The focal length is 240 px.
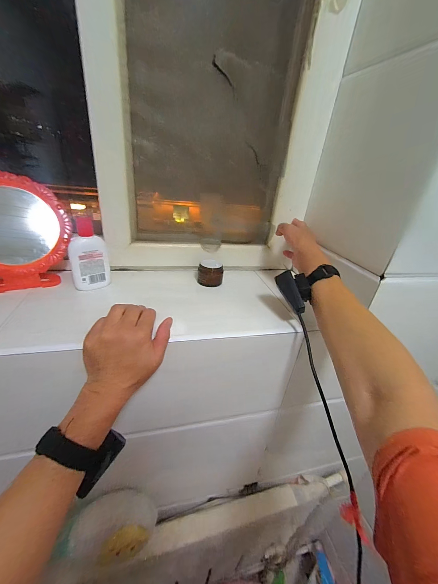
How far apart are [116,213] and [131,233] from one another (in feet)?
0.16

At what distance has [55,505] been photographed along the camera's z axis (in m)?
0.24

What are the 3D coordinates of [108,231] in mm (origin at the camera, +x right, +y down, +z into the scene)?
(-217, -119, 470)

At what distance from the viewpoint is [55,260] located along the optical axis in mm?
456

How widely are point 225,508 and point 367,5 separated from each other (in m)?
1.08

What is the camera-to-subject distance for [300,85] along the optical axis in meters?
0.44

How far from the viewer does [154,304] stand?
51.2cm

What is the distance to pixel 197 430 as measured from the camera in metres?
0.60

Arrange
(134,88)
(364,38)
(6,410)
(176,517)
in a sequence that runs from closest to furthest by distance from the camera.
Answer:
1. (134,88)
2. (364,38)
3. (176,517)
4. (6,410)

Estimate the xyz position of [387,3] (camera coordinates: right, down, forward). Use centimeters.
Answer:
(29.1, -49.9, 41.5)

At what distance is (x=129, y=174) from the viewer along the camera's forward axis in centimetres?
44.8

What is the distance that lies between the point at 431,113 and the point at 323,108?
18.4 cm

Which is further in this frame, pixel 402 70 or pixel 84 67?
pixel 402 70

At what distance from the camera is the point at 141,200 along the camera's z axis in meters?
0.48

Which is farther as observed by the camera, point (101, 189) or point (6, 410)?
point (6, 410)

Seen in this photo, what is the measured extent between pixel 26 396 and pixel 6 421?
82mm

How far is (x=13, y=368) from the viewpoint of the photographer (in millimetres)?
767

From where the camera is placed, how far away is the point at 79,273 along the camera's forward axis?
42.0cm

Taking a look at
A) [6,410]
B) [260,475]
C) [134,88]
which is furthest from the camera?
[6,410]

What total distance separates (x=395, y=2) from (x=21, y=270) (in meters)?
0.80

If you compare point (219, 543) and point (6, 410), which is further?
point (6, 410)

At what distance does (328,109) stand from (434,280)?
499 millimetres

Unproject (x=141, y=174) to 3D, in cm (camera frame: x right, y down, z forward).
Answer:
(-15.0, -22.5, 46.2)
